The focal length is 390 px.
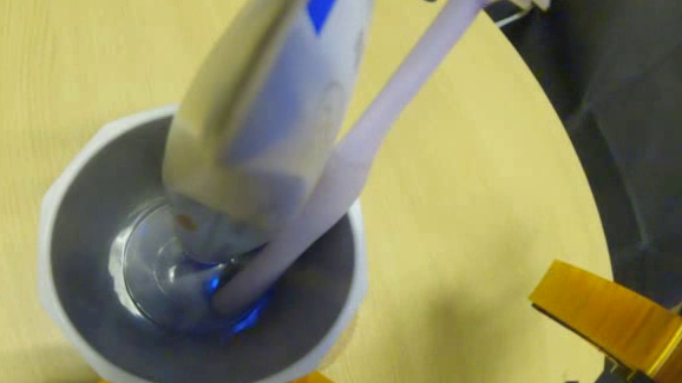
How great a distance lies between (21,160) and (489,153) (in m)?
0.436

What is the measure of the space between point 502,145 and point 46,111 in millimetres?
452

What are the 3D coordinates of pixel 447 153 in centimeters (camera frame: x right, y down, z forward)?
(10.9, -4.1, 36.4)

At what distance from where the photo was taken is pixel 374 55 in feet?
1.222

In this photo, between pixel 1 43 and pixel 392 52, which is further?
pixel 392 52

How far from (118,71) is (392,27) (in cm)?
31.1

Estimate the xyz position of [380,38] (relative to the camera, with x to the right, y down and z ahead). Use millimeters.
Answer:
(56, -190, 389)

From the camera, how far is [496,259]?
34.7 centimetres

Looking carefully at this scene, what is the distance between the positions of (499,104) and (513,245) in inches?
7.66

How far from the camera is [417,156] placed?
350mm

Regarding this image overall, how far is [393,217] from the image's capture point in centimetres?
31.8

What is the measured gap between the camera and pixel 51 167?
201 mm

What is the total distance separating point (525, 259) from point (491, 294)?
6.8 cm

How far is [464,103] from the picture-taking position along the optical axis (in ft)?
1.327

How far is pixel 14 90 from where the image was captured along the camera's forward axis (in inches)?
7.82

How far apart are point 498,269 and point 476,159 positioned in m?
0.125

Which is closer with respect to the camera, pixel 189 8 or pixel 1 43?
pixel 1 43

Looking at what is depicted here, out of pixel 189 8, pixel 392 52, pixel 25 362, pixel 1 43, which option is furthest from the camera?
pixel 392 52

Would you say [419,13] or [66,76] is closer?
[66,76]

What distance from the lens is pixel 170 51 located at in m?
0.274

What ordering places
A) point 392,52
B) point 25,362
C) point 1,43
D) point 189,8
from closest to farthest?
point 25,362, point 1,43, point 189,8, point 392,52

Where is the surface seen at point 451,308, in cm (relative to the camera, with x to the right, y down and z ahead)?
(10.5, 11.3, 31.2)

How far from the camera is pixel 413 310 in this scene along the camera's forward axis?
11.68 inches
